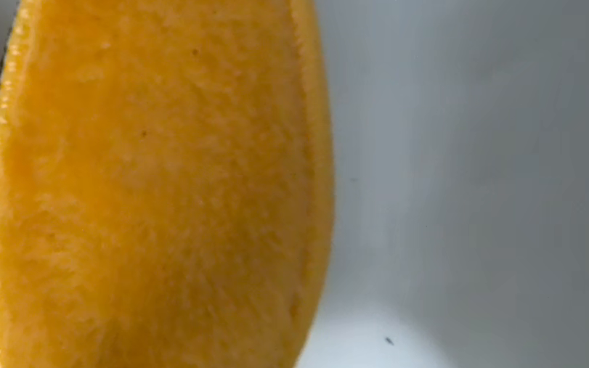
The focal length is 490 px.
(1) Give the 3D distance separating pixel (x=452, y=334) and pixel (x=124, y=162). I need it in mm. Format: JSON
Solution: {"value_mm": 89}
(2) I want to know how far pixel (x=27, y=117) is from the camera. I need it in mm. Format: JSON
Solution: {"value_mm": 98}
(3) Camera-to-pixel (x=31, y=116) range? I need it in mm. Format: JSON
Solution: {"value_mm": 98}
